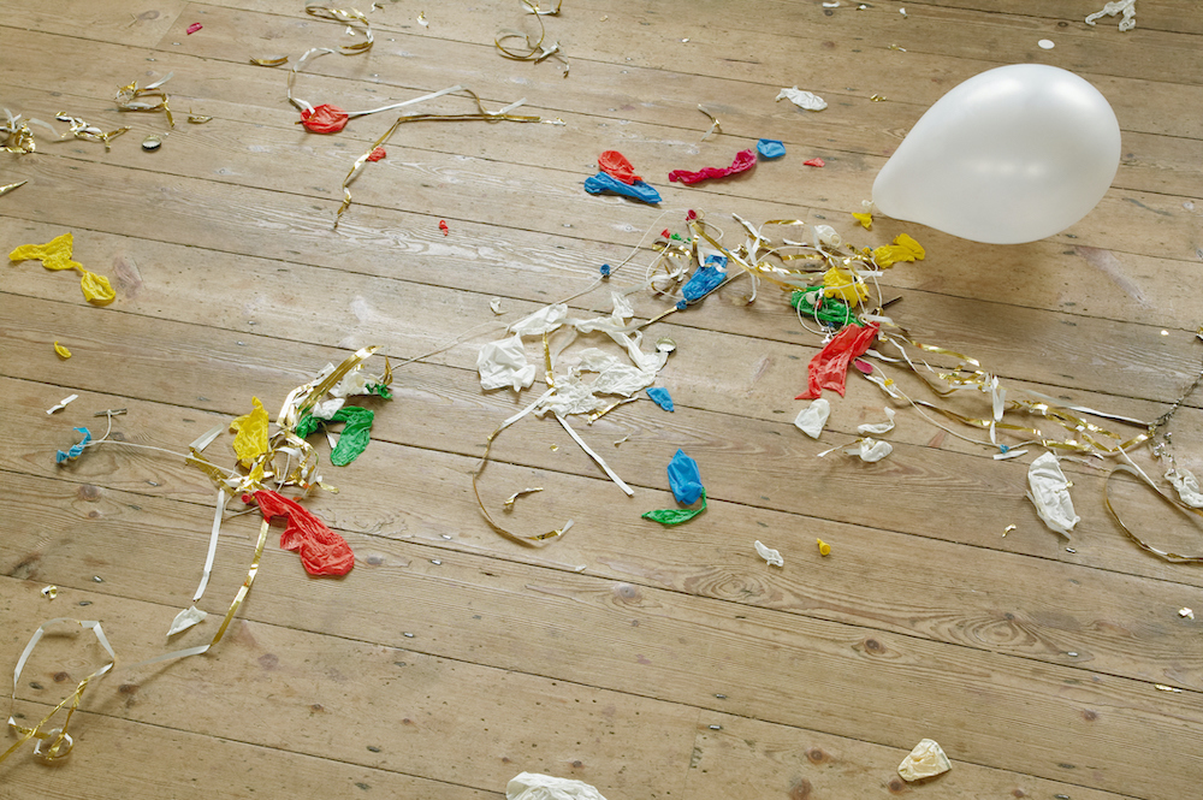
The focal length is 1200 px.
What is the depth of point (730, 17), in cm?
180.3
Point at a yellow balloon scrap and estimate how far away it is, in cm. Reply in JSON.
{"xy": [64, 261], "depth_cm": 150.9}
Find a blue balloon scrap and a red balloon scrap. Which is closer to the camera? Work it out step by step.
Blue balloon scrap: at (621, 188), depth ≈ 157.5 cm
Red balloon scrap: at (307, 535), depth ≈ 129.2 cm
Compare the depths: 129.2 < 157.5
Closer to the camera: red balloon scrap
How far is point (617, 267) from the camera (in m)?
1.510
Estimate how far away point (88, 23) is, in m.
1.787
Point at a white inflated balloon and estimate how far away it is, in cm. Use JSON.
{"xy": [1006, 158], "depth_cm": 136.0}
